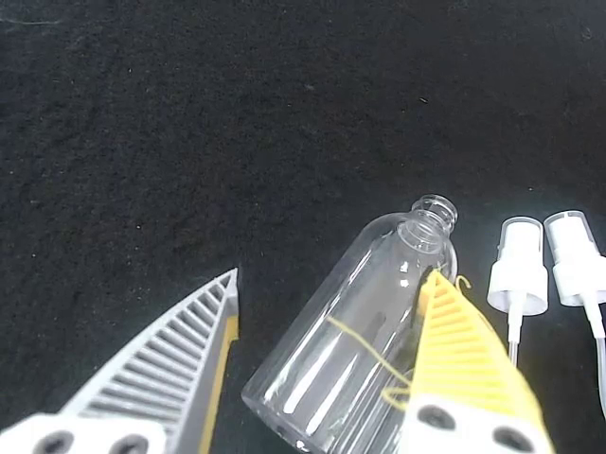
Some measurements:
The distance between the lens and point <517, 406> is 9 centimetres.
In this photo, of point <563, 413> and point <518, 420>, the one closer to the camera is point <518, 420>.
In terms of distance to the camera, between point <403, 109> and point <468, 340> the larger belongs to point <403, 109>.
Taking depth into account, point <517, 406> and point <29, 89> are 24 centimetres apart.
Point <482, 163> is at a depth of 24 centimetres.
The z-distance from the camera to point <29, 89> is 21 centimetres.
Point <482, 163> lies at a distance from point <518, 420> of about 18 centimetres.
